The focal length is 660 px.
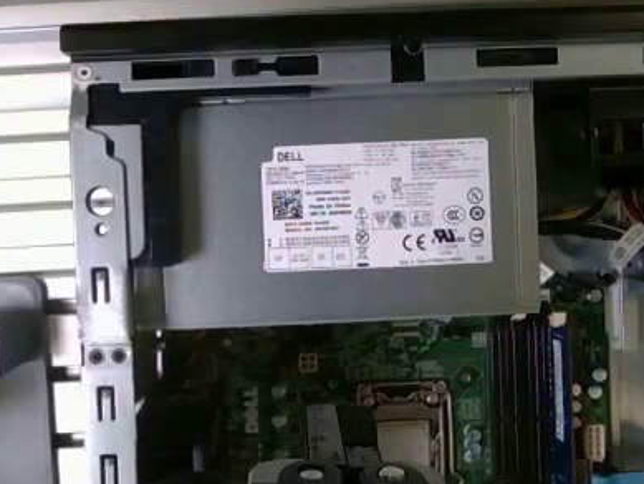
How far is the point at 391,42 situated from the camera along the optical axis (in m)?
0.212

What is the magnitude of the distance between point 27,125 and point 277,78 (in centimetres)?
22.0

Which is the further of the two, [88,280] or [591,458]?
[591,458]

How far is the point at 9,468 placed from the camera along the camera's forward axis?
0.370 m

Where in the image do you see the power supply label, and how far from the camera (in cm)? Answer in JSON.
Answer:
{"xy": [371, 206], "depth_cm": 22.5}

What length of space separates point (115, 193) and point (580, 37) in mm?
159

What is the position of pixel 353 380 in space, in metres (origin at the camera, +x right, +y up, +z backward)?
(0.017, -0.078, -0.372)

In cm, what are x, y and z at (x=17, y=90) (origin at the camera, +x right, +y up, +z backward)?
(-17.6, 8.7, -36.4)

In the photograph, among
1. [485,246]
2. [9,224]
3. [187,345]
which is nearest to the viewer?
[485,246]

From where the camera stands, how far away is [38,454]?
1.219 ft

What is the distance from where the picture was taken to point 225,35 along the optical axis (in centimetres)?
20.7

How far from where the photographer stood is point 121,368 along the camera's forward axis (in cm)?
20.6

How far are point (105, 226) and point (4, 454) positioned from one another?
0.778 ft

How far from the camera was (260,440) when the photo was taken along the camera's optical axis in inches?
14.50

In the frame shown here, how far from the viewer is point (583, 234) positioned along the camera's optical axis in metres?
0.372

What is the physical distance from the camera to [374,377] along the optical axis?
1.224 feet

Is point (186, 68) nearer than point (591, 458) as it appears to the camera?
Yes

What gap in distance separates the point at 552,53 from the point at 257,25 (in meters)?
0.097
